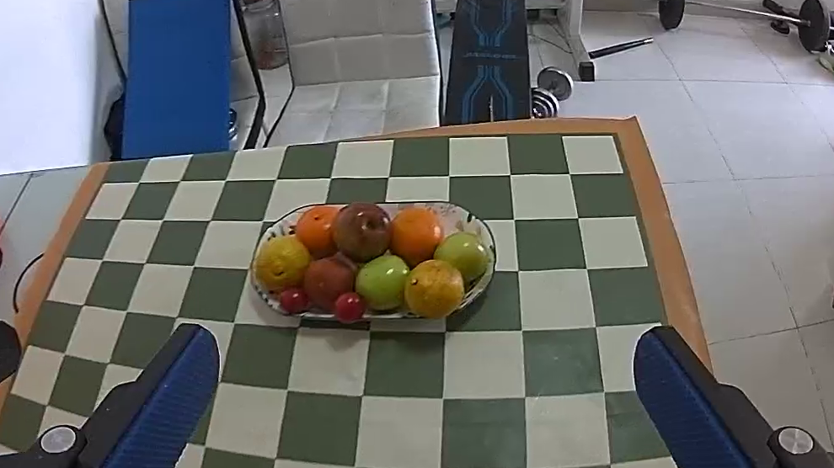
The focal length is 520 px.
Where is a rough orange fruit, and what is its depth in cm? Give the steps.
Pixel: (416, 231)
Opposite edges: (390, 236), (442, 238)
Size in pixels = √((442 − 390)² + (238 − 236)²) = 52 px
Physical size ≈ 5.5 cm
Distance = focal length × physical size / size in pixels = 520 × 5.5 / 52 = 55.0 cm
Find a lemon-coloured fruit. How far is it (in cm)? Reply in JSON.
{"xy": [280, 262], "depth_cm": 52.8}
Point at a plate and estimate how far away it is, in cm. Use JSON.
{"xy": [458, 220], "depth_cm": 60.2}
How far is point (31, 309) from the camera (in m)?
0.567
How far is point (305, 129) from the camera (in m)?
1.243
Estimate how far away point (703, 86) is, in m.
1.934
